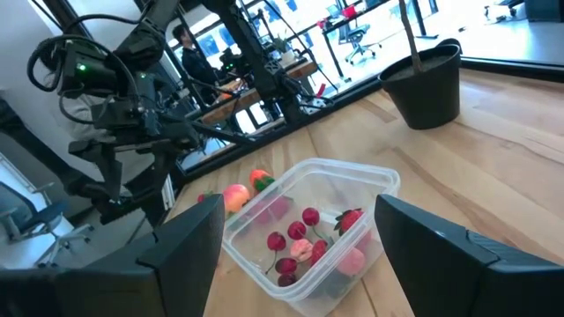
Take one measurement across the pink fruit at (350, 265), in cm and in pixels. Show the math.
Real span ~ 2.5 cm
Endpoints: (344, 274), (361, 253)
Span in pixels = sqrt((361 - 344)**2 + (274 - 253)**2) = 27 px
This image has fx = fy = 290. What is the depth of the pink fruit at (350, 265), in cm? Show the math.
Depth = focal length * real span / span in pixels = 290 * 2.5 / 27 = 26.9 cm
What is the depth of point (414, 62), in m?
0.456
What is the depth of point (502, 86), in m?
0.468
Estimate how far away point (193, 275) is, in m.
0.075
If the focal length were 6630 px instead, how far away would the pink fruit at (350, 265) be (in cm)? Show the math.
Depth = focal length * real span / span in pixels = 6630 * 2.5 / 27 = 613.9 cm
